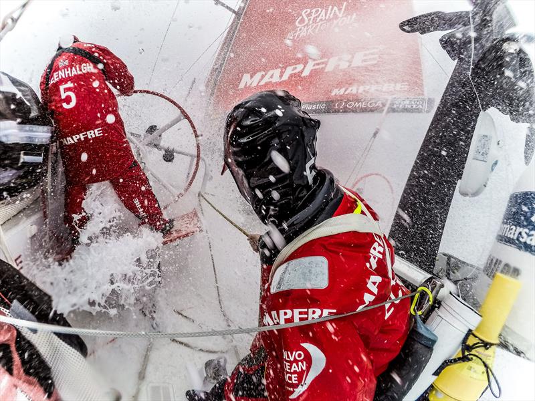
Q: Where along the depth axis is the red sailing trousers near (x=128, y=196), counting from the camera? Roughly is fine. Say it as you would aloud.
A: Three hundred twenty-two centimetres.
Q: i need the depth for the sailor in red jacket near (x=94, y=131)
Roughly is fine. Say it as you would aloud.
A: Three hundred two centimetres.
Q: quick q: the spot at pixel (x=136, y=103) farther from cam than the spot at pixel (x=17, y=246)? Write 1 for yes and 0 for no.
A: 1
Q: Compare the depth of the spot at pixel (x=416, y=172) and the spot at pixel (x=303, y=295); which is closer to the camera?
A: The spot at pixel (x=303, y=295).
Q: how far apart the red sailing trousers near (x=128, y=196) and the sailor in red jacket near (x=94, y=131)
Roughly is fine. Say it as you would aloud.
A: Forty-nine centimetres.
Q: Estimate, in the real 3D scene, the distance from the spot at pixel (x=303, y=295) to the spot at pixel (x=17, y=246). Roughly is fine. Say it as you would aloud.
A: One hundred seventy-six centimetres.
